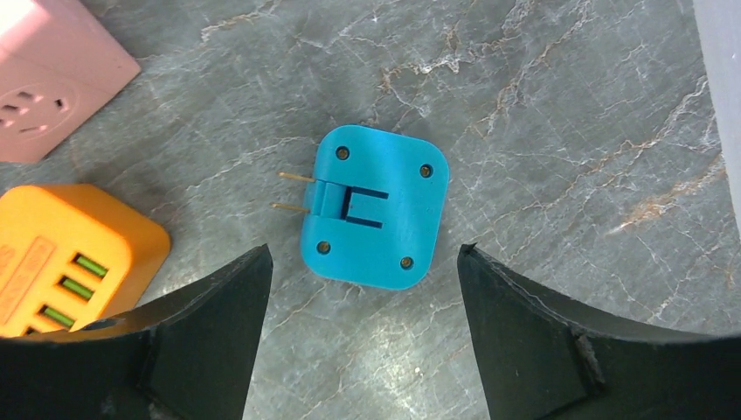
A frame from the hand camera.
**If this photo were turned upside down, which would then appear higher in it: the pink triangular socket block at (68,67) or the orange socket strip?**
the orange socket strip

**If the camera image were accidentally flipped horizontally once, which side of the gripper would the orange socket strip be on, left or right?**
right

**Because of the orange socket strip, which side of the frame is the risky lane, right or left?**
left

